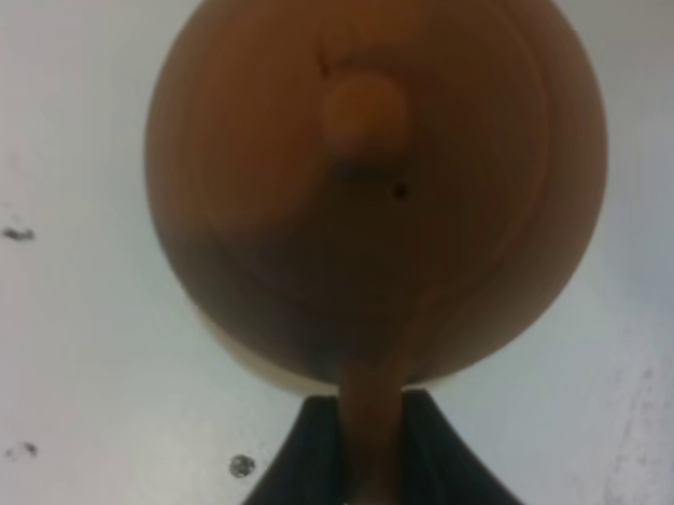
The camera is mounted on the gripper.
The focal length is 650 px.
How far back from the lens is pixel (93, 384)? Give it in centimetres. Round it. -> About 21 cm from the camera.
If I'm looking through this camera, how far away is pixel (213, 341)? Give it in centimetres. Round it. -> Somewhere near 21 cm.
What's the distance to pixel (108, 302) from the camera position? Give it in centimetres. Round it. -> 20 cm or so.
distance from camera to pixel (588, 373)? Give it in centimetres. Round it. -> I'd estimate 21 cm.
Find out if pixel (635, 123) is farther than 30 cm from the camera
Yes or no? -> no
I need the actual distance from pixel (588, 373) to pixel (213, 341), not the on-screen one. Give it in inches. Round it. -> I get 5 in.
